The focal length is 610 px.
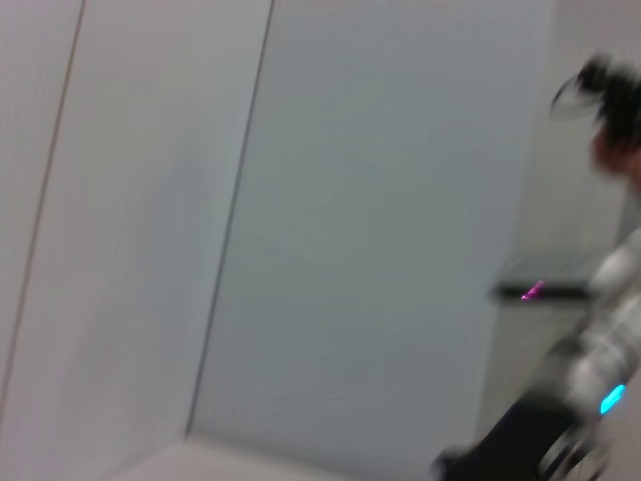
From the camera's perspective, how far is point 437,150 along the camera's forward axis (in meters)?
0.85

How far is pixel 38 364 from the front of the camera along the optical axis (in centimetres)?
51.4

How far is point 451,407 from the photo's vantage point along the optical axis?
2.743 feet

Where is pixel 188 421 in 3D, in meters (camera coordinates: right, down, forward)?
(-0.172, 0.245, 0.843)

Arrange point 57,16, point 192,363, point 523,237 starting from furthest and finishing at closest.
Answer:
point 523,237 > point 192,363 > point 57,16

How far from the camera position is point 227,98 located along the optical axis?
77.8cm

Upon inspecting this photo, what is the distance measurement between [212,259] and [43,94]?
0.40 meters

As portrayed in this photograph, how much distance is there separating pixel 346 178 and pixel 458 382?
0.32m

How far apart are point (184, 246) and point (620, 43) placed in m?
1.12

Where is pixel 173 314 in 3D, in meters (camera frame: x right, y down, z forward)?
(-0.170, 0.086, 0.743)

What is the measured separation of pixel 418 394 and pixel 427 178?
0.30 metres

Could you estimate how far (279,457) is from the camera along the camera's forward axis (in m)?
0.82

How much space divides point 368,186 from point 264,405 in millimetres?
335

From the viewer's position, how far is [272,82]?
865 millimetres

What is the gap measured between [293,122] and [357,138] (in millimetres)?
92

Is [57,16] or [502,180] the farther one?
[502,180]

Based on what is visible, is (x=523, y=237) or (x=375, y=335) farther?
(x=523, y=237)

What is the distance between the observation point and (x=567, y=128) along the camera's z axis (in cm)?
135.2

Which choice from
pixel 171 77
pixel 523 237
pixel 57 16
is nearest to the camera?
pixel 57 16

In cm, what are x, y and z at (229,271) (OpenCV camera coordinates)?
(-11.8, 3.9, 85.6)

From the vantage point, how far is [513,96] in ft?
2.77

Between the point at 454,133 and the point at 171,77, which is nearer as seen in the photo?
the point at 171,77

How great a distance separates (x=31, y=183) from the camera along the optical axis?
464 millimetres
